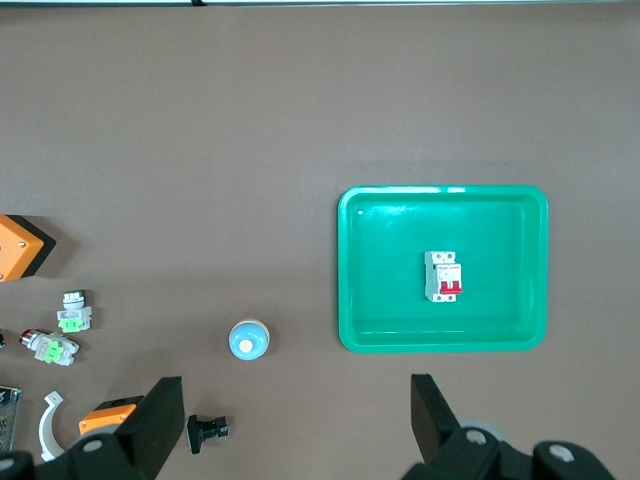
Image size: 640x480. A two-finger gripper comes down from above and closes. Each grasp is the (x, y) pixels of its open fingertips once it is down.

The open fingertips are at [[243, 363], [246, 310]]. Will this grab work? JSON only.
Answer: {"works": true}

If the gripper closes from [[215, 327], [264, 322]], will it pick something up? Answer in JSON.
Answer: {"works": false, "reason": "slips"}

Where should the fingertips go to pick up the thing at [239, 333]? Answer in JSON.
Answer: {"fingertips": [[228, 324], [272, 349]]}

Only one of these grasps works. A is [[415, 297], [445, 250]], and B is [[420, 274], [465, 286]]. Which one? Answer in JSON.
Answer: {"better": "B", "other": "slips"}

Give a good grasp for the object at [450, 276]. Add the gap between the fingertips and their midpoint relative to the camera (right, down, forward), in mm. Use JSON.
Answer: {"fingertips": [[421, 281], [463, 273]], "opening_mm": 66, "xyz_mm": [185, 56, 594]}

